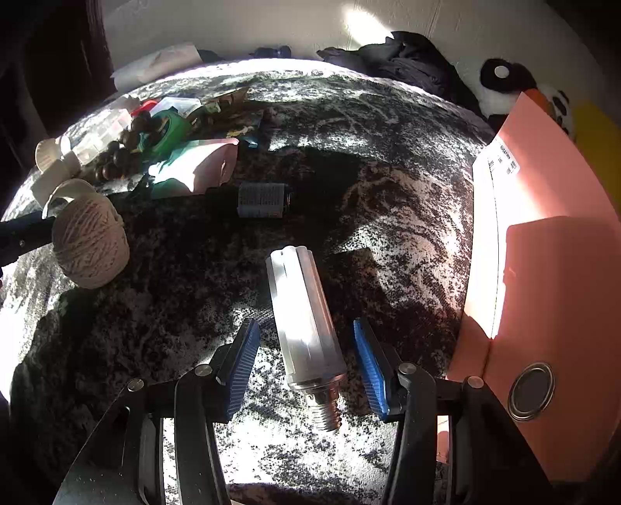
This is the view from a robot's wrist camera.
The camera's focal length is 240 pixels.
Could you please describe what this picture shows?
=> A gripper with blue pads is positioned around a white light bulb on a black-and-white patterned surface, with a large pink object on the right and assorted small items on the left.
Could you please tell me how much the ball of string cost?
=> Can't tell from the photo.
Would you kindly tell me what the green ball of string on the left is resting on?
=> The ball of string is actually off-white, not green, and it rests on the black-and-white patterned surface.
What's the depth to pixel (191, 250)? No need to be exact.
=> 0.16m
